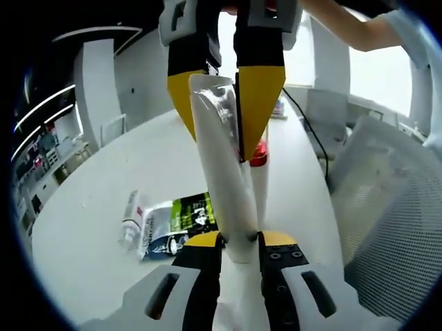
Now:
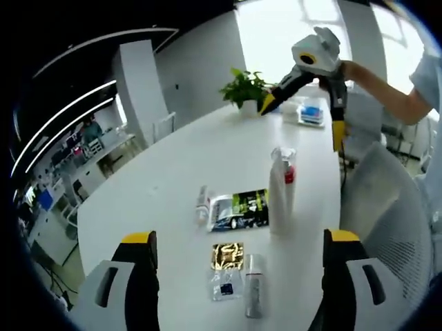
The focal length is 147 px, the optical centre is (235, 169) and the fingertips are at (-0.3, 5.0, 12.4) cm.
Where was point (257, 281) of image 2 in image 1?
out of view
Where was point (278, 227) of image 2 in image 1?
[243, 249]
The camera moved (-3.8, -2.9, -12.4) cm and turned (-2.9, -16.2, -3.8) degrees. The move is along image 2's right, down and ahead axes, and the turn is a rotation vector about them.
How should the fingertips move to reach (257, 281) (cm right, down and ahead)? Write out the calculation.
In image 1: out of view, so can't triangulate
Depth ≈ 18.2 cm
Right of the camera ≈ 3.5 cm
Down from the camera ≈ 18.0 cm
Offset = (right, down, depth) - fingertips = (3.5, 18.0, 18.2) - (-0.3, 5.0, 12.4) = (3.8, 13.0, 5.8) cm
Between the fingers? no
